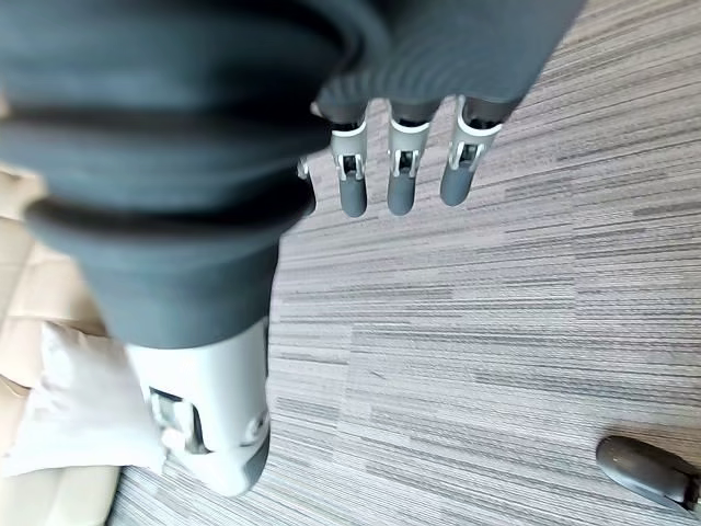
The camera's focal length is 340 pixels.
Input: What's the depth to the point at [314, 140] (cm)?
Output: 6.8 centimetres
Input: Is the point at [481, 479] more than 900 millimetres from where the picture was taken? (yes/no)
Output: No
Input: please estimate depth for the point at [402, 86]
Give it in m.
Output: 0.082 metres
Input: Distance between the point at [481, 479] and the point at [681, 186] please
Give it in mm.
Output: 570 millimetres
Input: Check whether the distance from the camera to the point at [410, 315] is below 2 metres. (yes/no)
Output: Yes
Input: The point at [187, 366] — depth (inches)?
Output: 2.6 inches
